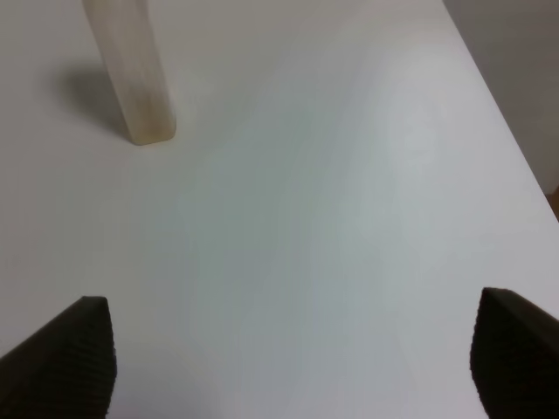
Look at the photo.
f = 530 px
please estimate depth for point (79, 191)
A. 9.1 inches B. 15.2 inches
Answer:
B
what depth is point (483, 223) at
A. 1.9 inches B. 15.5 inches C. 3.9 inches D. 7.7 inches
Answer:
B
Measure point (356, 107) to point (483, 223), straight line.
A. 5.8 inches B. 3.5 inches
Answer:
A
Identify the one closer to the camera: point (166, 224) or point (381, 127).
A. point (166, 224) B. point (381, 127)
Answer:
A
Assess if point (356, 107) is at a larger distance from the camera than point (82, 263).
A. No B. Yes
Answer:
B
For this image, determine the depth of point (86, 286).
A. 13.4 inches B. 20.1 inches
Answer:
A
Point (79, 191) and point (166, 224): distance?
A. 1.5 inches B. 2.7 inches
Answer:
B
